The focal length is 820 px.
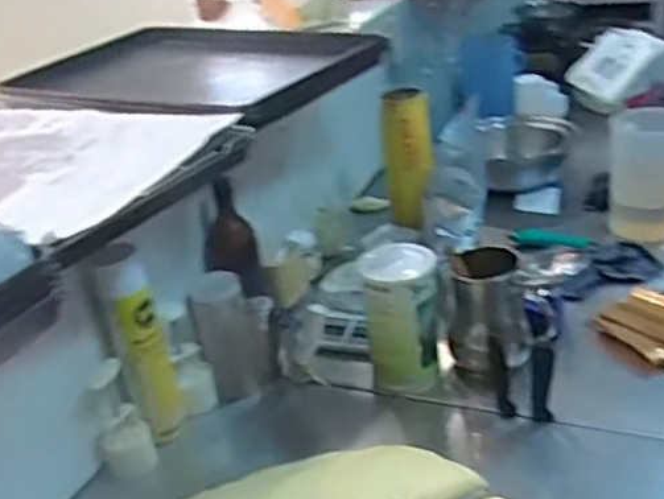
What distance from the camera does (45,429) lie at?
3.465ft

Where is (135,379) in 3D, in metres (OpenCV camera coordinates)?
(-0.268, 0.177, 1.106)

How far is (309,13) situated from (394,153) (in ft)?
1.087

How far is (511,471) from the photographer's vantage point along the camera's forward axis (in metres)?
1.015

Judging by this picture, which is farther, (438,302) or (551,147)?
(551,147)

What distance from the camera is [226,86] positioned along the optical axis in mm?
1522

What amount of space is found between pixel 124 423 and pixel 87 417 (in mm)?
60

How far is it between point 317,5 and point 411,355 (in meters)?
0.759

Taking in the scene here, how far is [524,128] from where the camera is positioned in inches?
65.50

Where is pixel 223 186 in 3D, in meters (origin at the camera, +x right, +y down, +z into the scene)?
(-0.159, -0.091, 1.211)

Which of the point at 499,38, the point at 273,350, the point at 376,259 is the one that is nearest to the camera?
the point at 376,259

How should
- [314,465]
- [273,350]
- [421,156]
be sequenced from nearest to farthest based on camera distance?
1. [314,465]
2. [273,350]
3. [421,156]

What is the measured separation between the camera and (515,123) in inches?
65.54

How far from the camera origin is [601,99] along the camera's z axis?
1.715m

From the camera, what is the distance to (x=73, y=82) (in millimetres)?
1562

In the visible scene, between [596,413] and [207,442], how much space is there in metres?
0.582

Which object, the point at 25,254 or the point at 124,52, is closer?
the point at 25,254

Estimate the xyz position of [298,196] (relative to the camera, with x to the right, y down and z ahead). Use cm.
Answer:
(-5.9, -9.3, 146.8)

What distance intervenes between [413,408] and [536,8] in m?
1.099

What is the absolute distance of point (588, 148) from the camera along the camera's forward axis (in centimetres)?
155.7

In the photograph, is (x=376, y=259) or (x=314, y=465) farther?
(x=376, y=259)

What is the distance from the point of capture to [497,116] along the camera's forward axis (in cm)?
166.6

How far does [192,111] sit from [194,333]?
31.9cm
